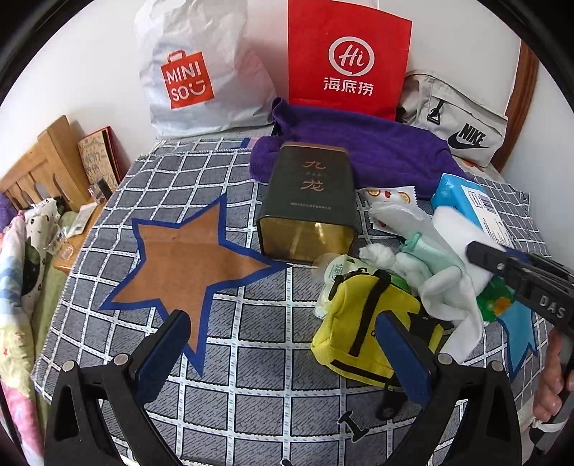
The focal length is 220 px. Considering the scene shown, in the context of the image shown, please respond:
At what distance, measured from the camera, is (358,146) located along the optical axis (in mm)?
338

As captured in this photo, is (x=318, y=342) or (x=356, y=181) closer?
(x=318, y=342)

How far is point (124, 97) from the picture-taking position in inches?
15.20

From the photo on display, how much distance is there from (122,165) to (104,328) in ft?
2.228

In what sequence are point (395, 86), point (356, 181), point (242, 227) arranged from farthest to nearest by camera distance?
point (395, 86)
point (356, 181)
point (242, 227)

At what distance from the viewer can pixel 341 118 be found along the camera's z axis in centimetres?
36.7

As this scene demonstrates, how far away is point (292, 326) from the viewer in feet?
0.571

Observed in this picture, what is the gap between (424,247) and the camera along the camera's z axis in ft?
0.469

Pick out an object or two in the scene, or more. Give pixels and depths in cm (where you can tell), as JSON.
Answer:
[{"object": "yellow pouch", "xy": [355, 323], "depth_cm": 13.9}, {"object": "bed", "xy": [22, 269]}, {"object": "block", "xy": [456, 226], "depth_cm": 15.3}, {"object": "red paper bag", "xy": [348, 57]}, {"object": "dark green tin", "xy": [309, 201], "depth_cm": 17.2}, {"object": "white cloth bag", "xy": [445, 287], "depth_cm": 13.3}]

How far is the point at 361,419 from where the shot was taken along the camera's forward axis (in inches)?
5.06

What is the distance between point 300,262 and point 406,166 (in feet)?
0.853

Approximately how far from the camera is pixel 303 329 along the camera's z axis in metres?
0.173

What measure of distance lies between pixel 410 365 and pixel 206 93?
40.0cm

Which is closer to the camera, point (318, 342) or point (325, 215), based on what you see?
point (318, 342)

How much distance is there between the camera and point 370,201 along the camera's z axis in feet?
0.673

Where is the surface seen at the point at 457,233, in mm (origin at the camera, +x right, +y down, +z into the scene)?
(154, -14, 150)

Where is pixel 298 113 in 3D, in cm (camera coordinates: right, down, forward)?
(2.9, -26.4, 36.8)

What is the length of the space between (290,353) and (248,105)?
378mm
